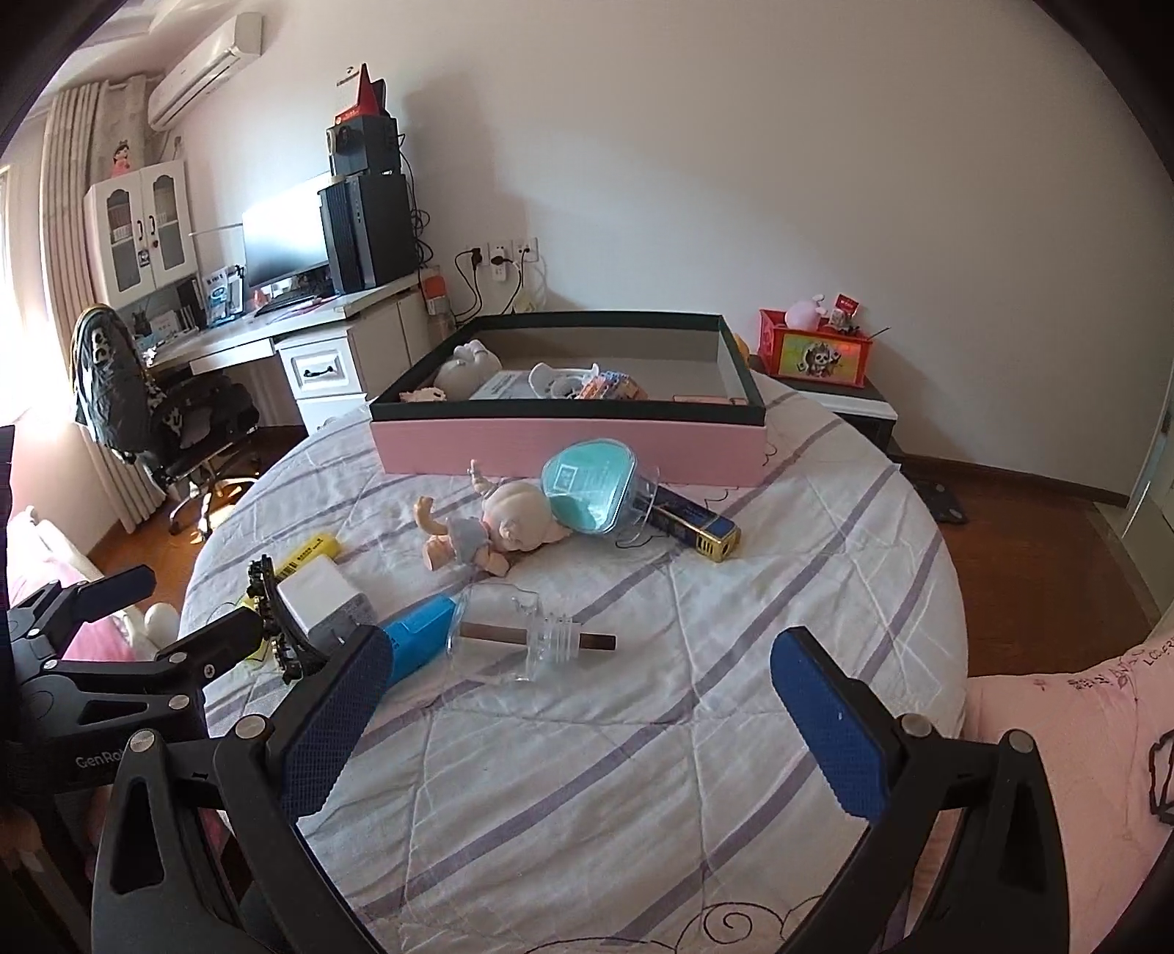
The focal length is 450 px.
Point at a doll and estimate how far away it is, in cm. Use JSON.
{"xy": [515, 521], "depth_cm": 24.1}
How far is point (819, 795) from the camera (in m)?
0.13
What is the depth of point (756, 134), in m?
0.95
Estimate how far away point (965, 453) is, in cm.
137.8
